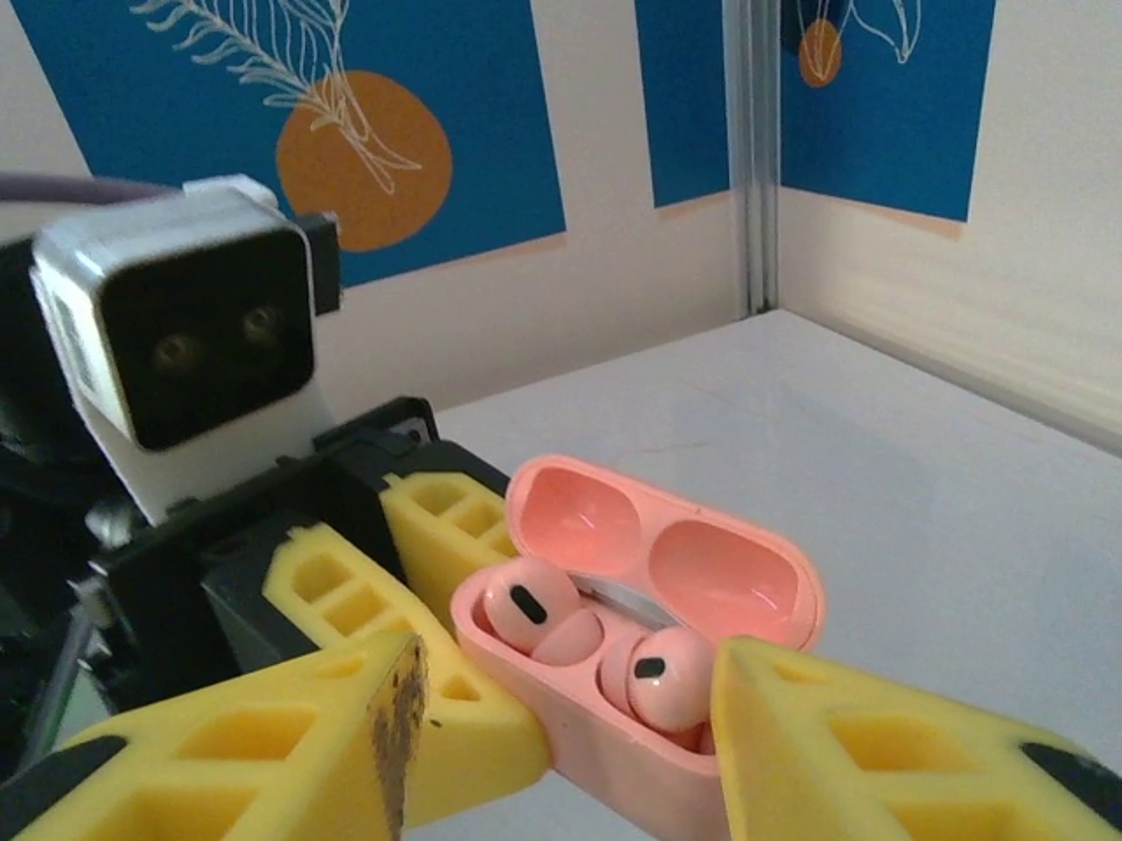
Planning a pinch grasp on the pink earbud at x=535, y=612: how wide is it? 1.5 cm
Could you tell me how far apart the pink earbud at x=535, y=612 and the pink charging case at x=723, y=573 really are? 3.1 cm
